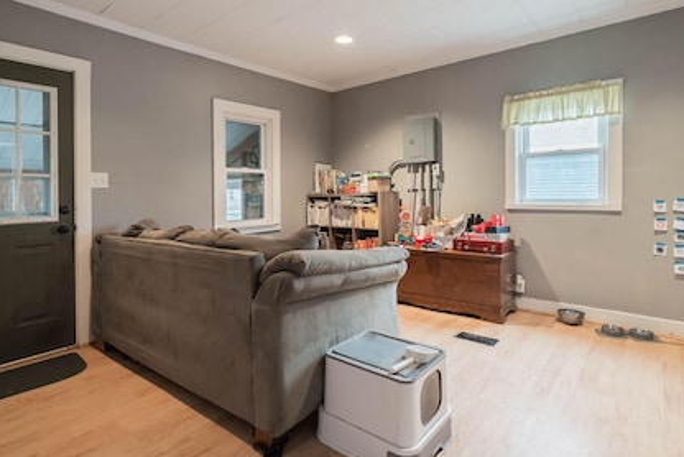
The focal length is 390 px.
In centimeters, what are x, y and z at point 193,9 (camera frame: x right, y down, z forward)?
(-112, -168, 292)

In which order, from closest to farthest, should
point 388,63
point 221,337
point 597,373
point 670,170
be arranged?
point 221,337 → point 597,373 → point 670,170 → point 388,63

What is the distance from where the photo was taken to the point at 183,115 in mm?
3619

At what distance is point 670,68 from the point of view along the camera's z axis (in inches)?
109

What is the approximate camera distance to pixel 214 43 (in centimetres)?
356

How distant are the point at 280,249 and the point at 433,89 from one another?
3.05 metres

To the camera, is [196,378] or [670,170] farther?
[670,170]

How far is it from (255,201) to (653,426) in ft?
12.5

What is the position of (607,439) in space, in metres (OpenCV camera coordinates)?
(1.24, 0.97, 1.77)

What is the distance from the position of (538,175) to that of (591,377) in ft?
6.15

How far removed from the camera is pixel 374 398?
5.36ft

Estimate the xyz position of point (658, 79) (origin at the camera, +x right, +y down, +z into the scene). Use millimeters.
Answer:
(2493, -1174, 2816)

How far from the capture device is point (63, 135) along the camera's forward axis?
296 cm

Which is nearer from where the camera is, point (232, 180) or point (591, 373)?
point (591, 373)

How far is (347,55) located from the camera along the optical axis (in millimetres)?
3896

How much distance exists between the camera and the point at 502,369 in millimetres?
2509

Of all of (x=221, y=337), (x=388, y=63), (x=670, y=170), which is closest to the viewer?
(x=221, y=337)

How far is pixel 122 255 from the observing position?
2723 millimetres

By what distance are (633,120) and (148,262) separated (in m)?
3.75

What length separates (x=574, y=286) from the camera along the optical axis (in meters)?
3.36

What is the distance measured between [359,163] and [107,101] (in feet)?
8.85

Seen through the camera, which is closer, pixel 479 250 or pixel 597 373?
pixel 597 373

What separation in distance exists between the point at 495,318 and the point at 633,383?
1.17 metres
